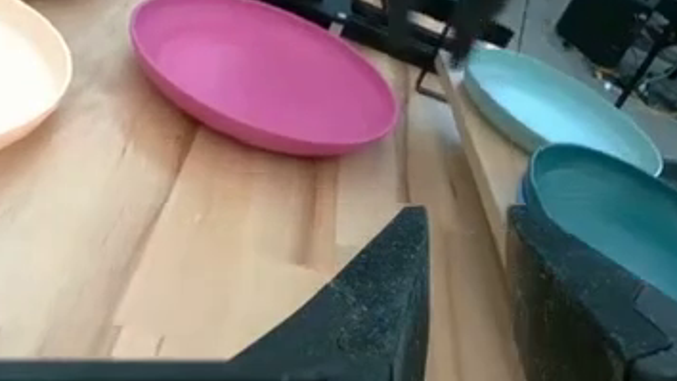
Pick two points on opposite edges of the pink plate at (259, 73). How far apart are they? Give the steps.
True size ≈ 19.1 cm
Opposite edges: (131, 23), (390, 127)
Size in pixels = √((390 − 131)² + (127 − 23)²) = 279 px
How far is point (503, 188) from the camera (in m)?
0.395
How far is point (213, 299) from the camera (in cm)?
28.3
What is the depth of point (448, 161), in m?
0.499
